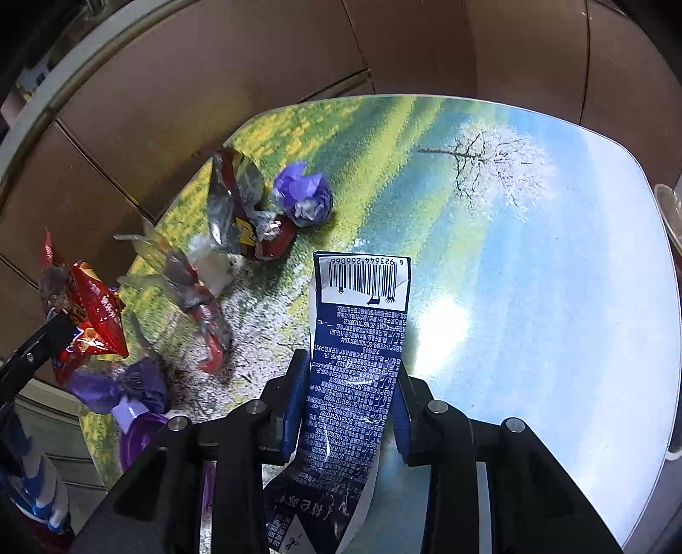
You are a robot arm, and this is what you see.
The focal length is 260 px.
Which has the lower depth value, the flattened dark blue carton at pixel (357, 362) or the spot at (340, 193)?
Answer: the flattened dark blue carton at pixel (357, 362)
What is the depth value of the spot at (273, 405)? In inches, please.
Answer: ~3.0 inches
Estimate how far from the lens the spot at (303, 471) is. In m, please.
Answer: ~0.077 metres
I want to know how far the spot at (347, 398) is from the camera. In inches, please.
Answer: ~3.5 inches
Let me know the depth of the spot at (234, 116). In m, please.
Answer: ~0.365 metres
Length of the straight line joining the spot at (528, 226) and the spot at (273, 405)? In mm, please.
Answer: ~172 millimetres
